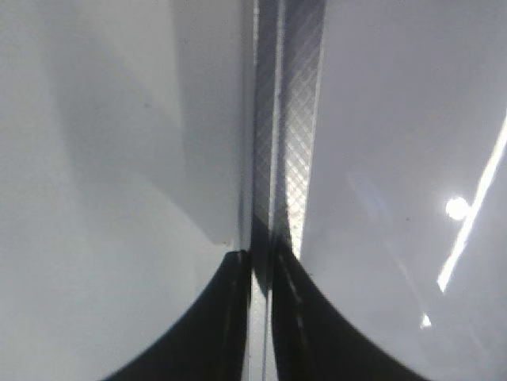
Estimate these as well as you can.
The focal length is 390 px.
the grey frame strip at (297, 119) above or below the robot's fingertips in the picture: Above.
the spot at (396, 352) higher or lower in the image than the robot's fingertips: Lower.
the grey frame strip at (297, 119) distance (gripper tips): 5.2 cm.
